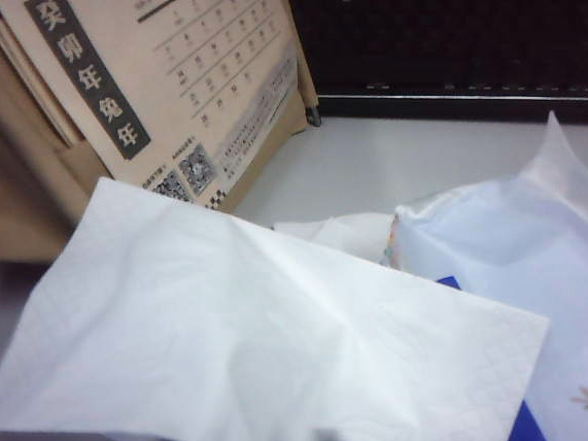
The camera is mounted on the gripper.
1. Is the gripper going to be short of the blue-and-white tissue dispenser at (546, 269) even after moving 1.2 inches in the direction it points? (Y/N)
Y.
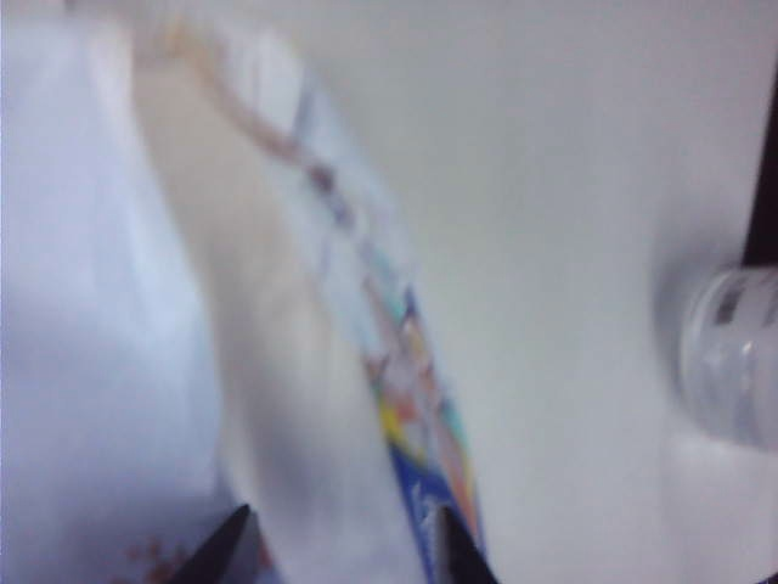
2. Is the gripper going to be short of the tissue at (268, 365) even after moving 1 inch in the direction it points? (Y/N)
Y.
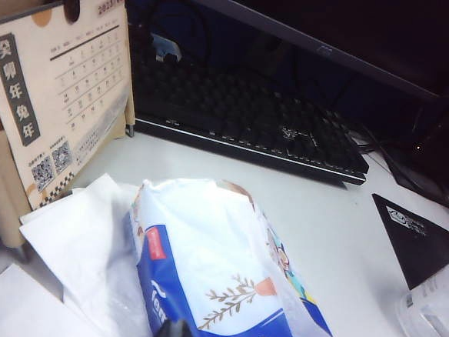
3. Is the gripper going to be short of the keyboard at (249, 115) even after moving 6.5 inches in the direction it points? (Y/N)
Y.
